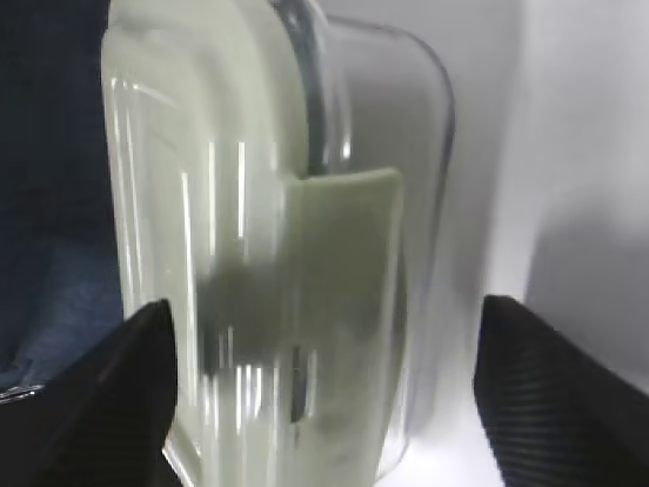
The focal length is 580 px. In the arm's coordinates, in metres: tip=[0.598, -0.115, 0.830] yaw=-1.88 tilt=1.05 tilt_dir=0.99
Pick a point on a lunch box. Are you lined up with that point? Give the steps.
Lunch box: at (271, 249)
Spot straight below the gripper: (325, 336)
Offset right in the picture ≈ 0.009 m, ignoring height (the point only appears left of the landing spot because of the viewpoint)
Offset up in the picture ≈ 0.023 m
Picture right, in the arm's axes = (cos(yaw), sin(yaw)) = (cos(-1.88), sin(-1.88)) = (-0.304, -0.953)
Picture up, in the arm's axes = (-sin(yaw), cos(yaw)) = (0.953, -0.304)
Move = offset right * picture right + offset up * picture up = 0.009 * (-0.304, -0.953) + 0.023 * (0.953, -0.304) = (0.019, -0.016) m
Target = tip + move = (0.598, -0.115) + (0.019, -0.016) = (0.617, -0.131) m
Length of the move = sqrt(0.019^2 + (-0.016)^2) = 0.025 m
Lined up (within 0.02 m)? 0.025 >= 0.02, so no
